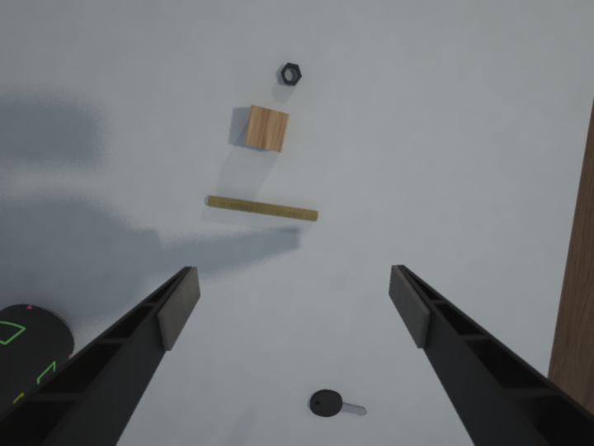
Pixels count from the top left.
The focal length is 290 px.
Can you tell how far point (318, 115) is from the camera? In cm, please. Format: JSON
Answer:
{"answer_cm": 16.2}
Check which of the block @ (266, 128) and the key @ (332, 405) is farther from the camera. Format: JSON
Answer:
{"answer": "key"}
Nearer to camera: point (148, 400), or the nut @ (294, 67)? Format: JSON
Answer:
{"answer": "nut @ (294, 67)"}
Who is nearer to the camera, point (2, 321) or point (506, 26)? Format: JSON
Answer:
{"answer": "point (506, 26)"}
